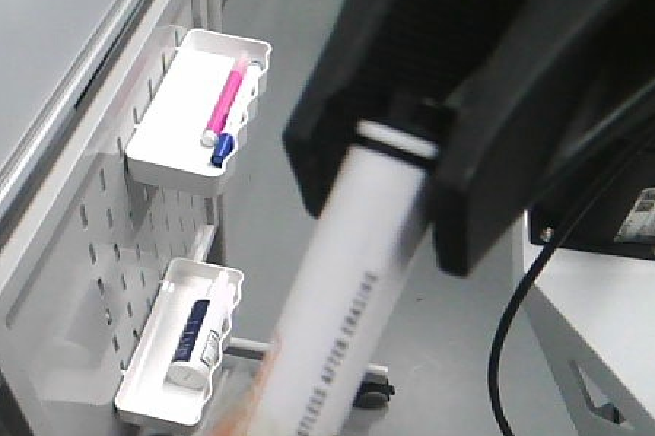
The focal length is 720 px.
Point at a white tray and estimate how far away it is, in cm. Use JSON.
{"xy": [165, 152], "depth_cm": 61.8}
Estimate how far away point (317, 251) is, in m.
0.096
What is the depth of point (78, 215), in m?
0.523
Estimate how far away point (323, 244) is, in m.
0.095
